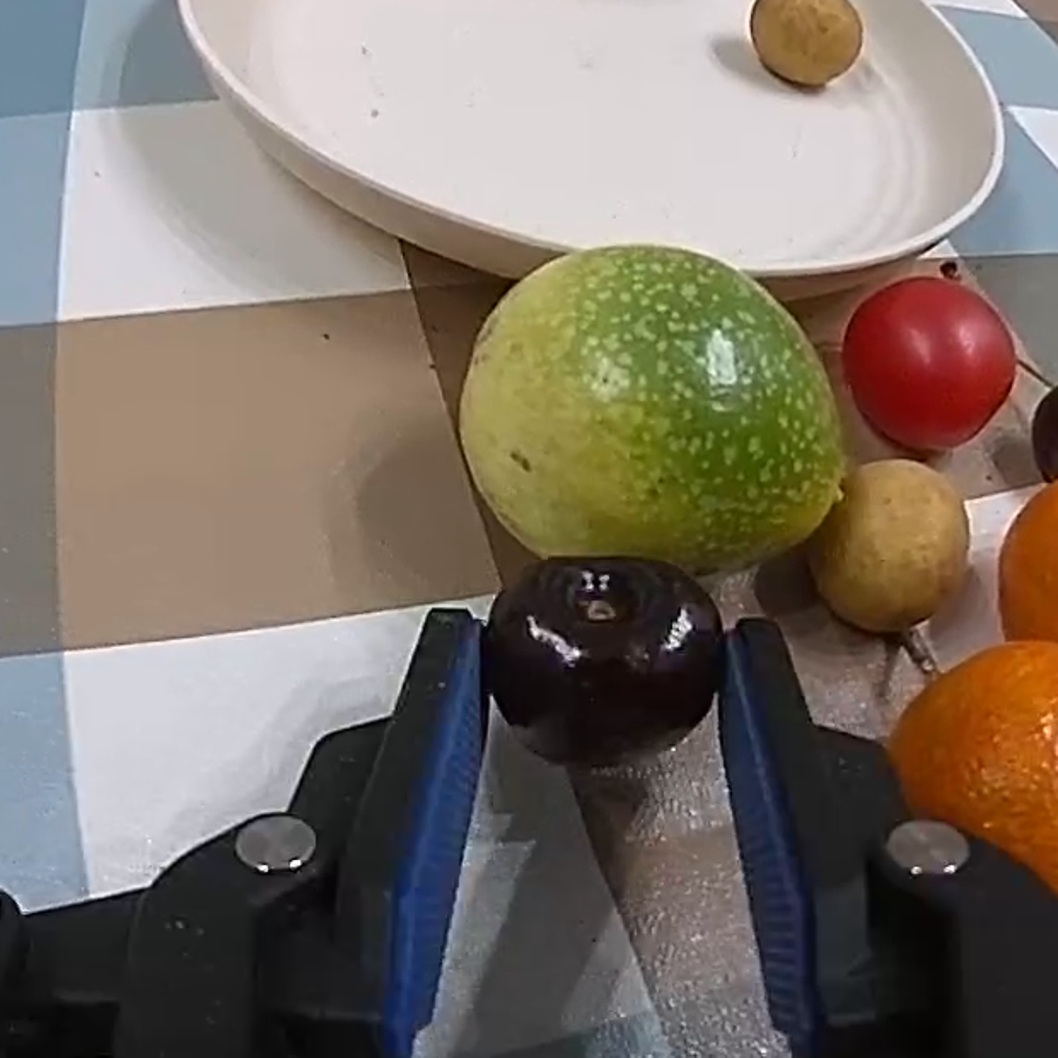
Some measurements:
With x counting up from the image's left edge, would assigning the dark cherry at [606, 656]'s x to the small brown round fruit at [804, 31] by mistake give an x that is too large or too small?
too small
From the camera's view, the space between the green fruit at [644, 401] and the small brown round fruit at [804, 31] lies on which side of the green fruit at [644, 401], right or left?
right
